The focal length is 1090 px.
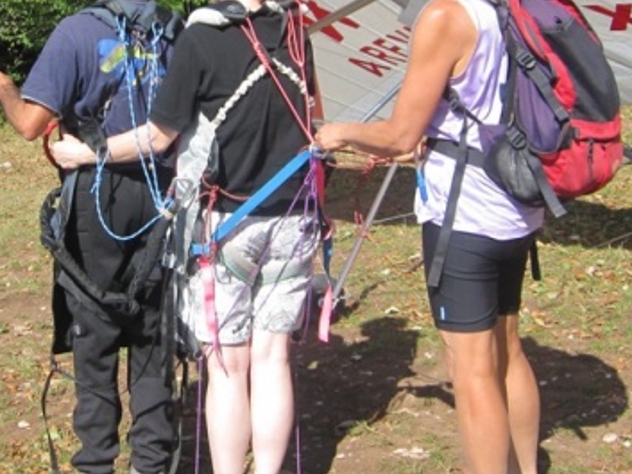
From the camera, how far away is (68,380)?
5.42 metres

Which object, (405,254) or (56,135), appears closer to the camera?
(56,135)

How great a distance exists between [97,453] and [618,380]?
2347mm

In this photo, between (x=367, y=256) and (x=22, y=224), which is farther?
(x=22, y=224)

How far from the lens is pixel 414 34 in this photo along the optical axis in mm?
2956

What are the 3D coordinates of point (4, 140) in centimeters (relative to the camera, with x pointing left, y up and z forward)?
(561, 173, 1921)

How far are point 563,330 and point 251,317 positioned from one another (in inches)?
99.1

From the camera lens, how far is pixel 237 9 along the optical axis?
10.7 ft

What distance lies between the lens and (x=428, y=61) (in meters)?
2.94

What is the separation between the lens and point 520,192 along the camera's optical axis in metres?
3.02

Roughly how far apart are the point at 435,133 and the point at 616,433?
1.83 meters

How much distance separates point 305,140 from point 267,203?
23cm

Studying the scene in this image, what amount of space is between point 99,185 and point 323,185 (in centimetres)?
73

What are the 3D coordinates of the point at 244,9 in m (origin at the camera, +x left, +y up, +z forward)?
(0.22, 0.69, 3.29)

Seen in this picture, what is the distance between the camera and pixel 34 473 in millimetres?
4417

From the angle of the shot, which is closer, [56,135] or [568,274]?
[56,135]

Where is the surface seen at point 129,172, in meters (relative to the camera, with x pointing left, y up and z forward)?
(0.60, 0.21, 3.51)

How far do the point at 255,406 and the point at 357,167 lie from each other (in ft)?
22.5

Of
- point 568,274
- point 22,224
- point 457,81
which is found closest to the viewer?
point 457,81

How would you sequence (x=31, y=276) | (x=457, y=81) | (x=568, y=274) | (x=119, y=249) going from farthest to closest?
(x=31, y=276), (x=568, y=274), (x=119, y=249), (x=457, y=81)

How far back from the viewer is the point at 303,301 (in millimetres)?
3582

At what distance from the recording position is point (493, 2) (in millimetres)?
3012

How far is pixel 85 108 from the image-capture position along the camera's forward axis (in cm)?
344
